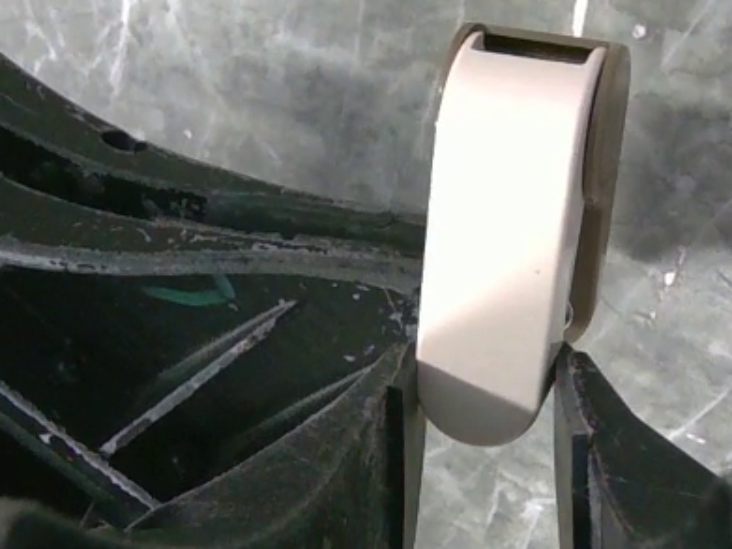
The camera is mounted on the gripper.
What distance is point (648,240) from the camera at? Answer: The camera is 17.2 cm from point (648,240).
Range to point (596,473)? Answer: Around 8.4 cm.
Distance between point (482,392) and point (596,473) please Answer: I get 4.8 cm.
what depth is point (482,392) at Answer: 13.1 cm.
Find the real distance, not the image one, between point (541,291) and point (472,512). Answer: Best guess: 14.7 cm.
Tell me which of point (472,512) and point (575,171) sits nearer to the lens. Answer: Point (575,171) is in front.
